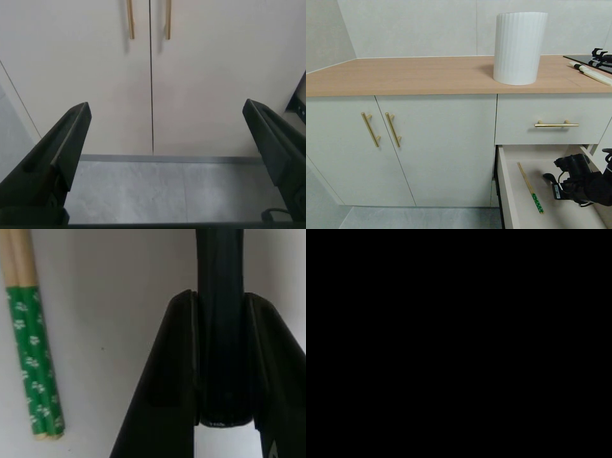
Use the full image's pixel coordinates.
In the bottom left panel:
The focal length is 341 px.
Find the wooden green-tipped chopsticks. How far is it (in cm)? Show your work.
Pixel: (19, 281)
Edge pixels: (3, 284), (37, 278)
Size in pixels = √((37 - 3)² + (284 - 278)²) = 35 px
True size ≈ 1.6 cm
Depth = focal length · true size / size in pixels = 341 · 1.6 / 35 = 15.6 cm
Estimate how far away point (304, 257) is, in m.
0.168
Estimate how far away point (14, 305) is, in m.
0.166
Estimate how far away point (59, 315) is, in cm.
17.4
